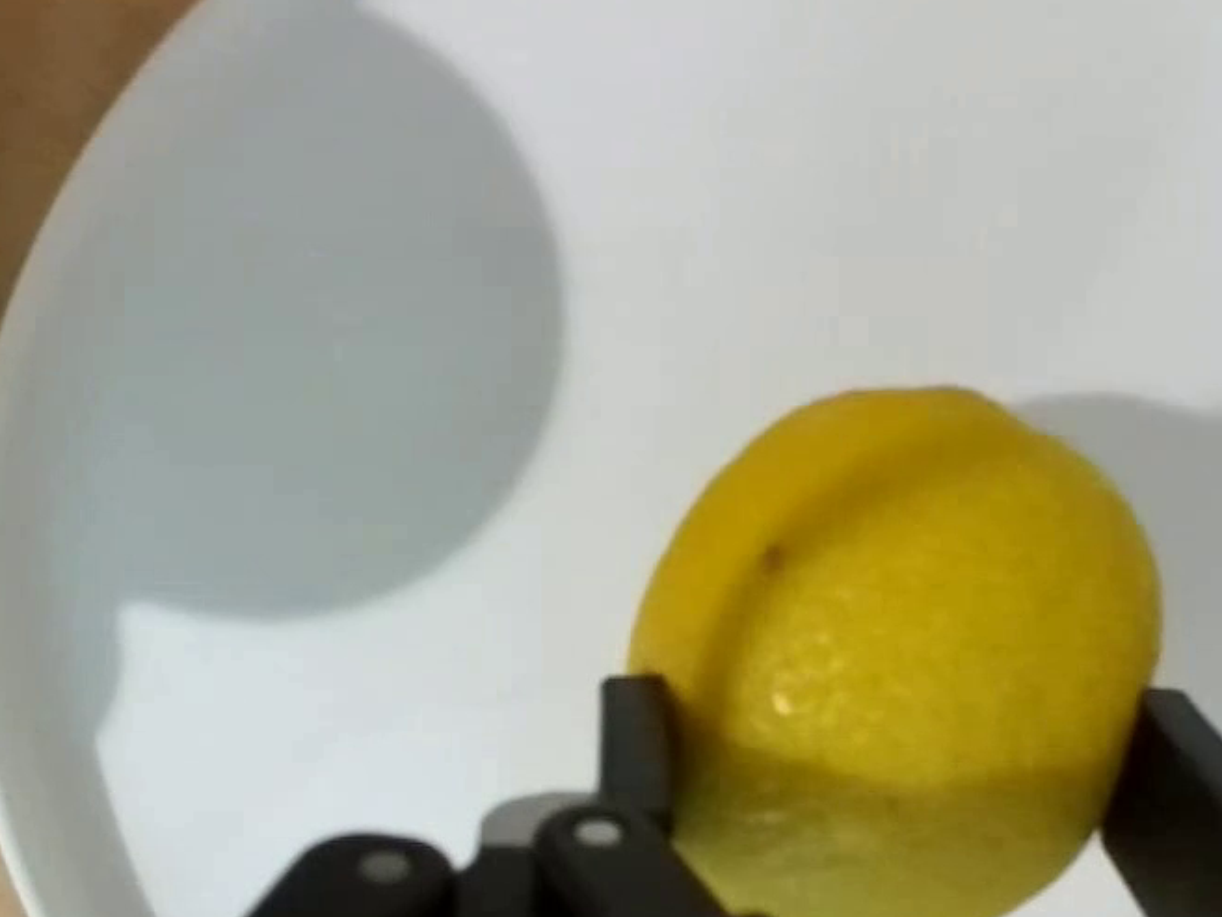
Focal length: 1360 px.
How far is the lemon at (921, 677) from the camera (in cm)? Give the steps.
Physical size ≈ 5.9 cm
Opposite edges: (650, 580), (1124, 751)
Size in pixels = √((1124 − 650)² + (751 − 580)²) = 504 px
Distance = focal length × physical size ÷ size in pixels = 1360 × 5.9 ÷ 504 = 15.9 cm
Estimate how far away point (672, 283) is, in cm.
21.7
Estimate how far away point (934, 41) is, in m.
0.211
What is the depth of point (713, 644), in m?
0.156
